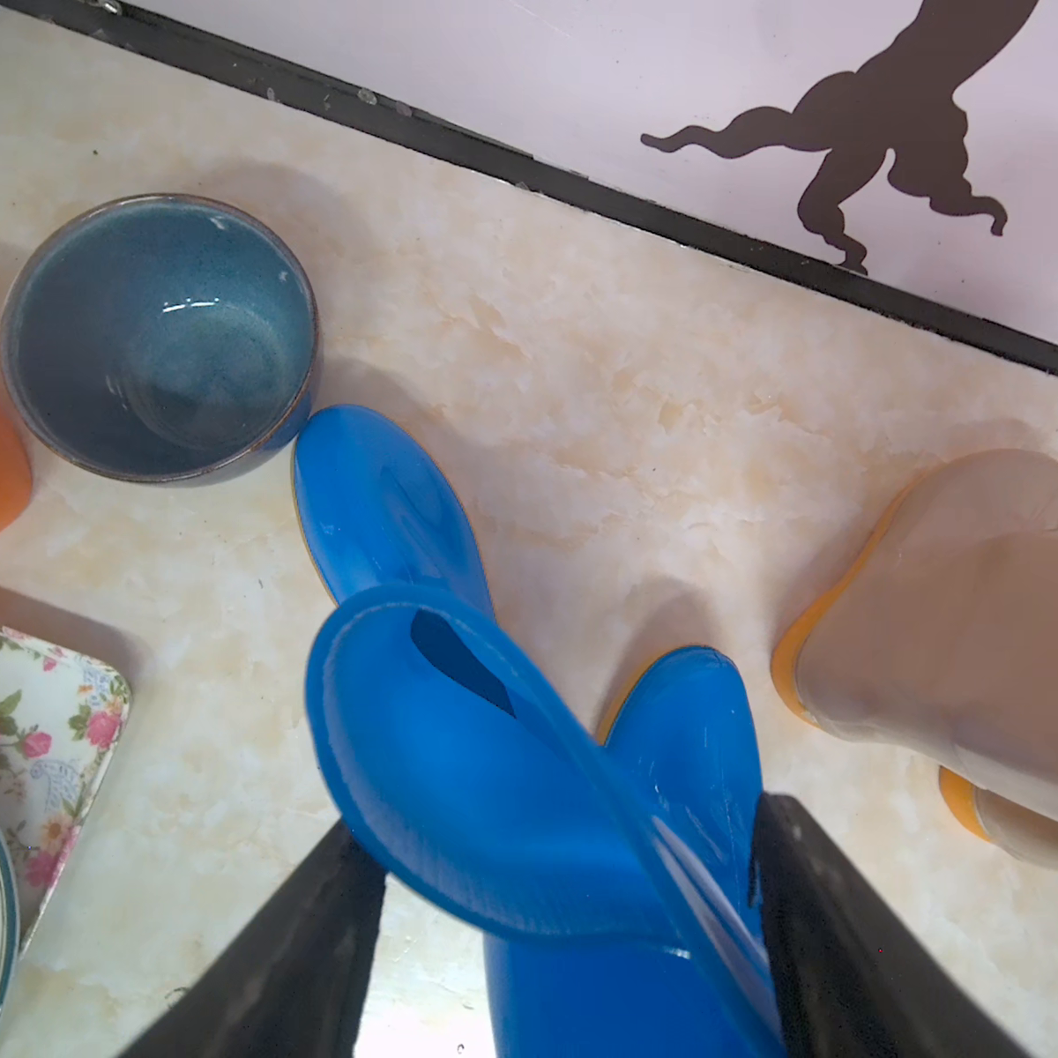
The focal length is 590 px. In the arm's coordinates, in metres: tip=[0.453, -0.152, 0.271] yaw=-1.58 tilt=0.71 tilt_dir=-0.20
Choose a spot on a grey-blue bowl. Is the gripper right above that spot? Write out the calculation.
Grey-blue bowl: pixel (161, 310)
Spot straight below the gripper: (486, 703)
Offset right in the image ≈ -0.187 m
Offset up in the image ≈ 0.201 m
Image right, in the arm's axes = (cos(yaw), sin(yaw)) = (cos(-1.58), sin(-1.58)) = (-0.009, -1.000)
Image up, in the arm's axes = (-sin(yaw), cos(yaw)) = (1.000, -0.009)
Move = offset right · image right + offset up · image up = -0.187 · (-0.009, -1.000) + 0.201 · (1.000, -0.009) = (0.203, 0.185) m
Goal = tip + move = (0.453, -0.152) + (0.203, 0.185) = (0.656, 0.033) m
Distance to move = √(0.203² + 0.185²) = 0.275 m
Lined up (within 0.02 m)? 0.275 ≥ 0.02, so no
